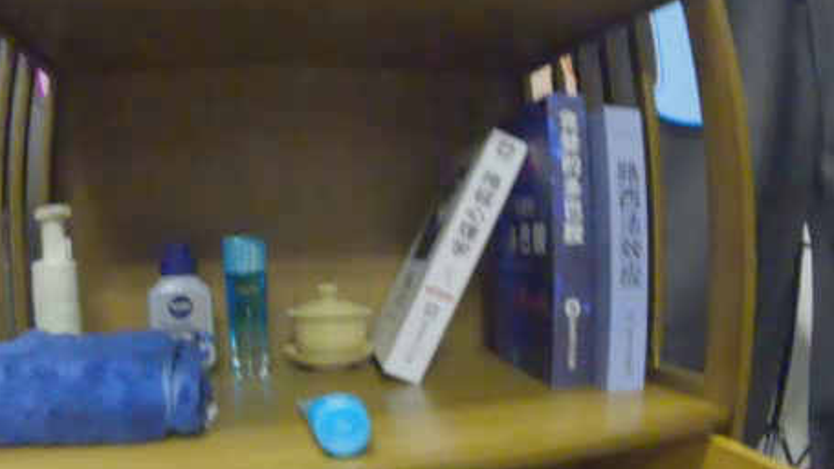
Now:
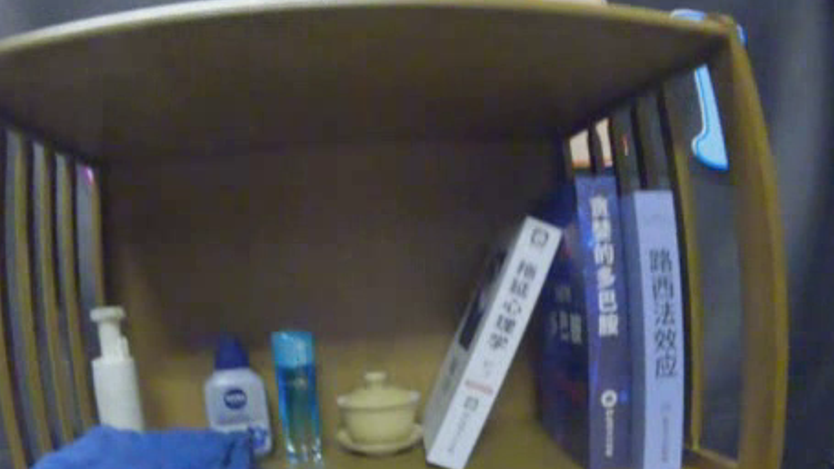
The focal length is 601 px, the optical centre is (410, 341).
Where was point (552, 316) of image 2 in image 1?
[513, 230]
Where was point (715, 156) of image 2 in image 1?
[672, 106]
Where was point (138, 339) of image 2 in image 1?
[81, 244]
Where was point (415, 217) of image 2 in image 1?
[372, 139]
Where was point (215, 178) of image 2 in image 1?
[173, 91]
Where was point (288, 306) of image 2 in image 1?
[238, 221]
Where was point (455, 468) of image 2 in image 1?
[412, 378]
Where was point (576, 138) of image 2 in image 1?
[538, 72]
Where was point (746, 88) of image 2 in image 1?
[720, 25]
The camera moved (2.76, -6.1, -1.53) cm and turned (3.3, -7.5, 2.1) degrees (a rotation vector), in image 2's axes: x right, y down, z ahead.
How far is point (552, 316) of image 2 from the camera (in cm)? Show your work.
Match in image 1: (513, 230)
Lens distortion: too large to triangulate
Estimated depth: about 55.3 cm
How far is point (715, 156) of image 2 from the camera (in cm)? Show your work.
Match in image 1: (672, 106)
Lens distortion: too large to triangulate
Estimated depth: about 78.8 cm
